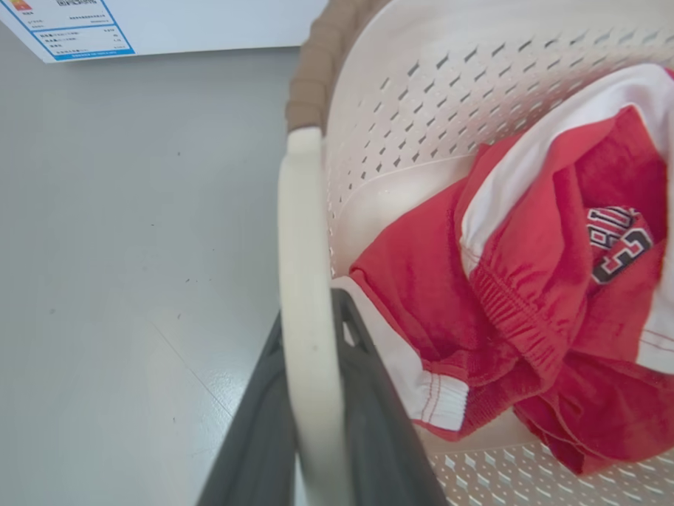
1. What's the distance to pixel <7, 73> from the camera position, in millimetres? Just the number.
259
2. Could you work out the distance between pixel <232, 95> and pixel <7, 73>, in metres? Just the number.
0.190
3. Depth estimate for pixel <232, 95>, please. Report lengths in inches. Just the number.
8.8
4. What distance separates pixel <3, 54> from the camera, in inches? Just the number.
10.5
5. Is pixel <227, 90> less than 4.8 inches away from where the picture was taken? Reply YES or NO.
NO
